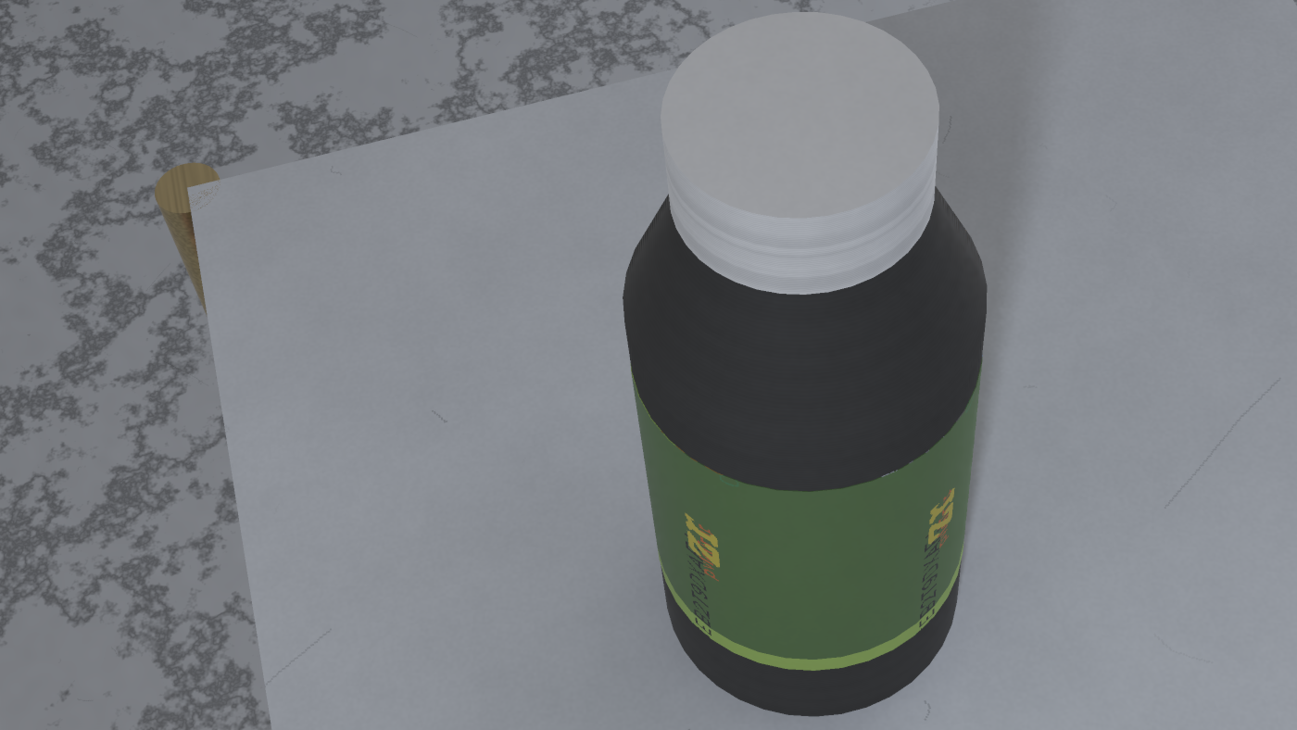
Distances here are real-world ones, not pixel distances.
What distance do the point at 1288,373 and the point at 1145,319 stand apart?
0.078 ft

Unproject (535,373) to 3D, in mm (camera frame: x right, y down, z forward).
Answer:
(-19, 1, 323)

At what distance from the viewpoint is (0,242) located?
2081 mm

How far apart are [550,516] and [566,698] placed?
0.03 metres

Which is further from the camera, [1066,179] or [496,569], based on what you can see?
[1066,179]

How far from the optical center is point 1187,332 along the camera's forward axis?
31.8 cm

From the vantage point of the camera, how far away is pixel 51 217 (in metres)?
2.10

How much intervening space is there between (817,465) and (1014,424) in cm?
9.0

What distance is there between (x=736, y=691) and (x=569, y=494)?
4.4cm

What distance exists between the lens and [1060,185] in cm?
33.8

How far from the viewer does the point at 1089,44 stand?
0.36 metres

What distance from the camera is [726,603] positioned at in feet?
0.86

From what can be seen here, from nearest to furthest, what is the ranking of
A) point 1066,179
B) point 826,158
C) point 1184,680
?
point 826,158 < point 1184,680 < point 1066,179

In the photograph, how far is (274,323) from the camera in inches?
13.14

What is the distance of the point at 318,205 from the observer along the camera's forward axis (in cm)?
34.8

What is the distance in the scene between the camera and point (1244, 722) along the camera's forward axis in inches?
10.96

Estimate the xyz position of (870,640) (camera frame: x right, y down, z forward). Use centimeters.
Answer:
(3.0, 3.8, 26.7)

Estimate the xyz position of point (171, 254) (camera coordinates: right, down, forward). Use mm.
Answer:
(-498, -116, 2052)

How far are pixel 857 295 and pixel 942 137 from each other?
13.7 cm

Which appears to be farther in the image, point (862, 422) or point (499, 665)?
point (499, 665)

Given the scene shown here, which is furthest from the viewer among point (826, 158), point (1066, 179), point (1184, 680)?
point (1066, 179)

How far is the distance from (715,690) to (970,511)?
0.161ft
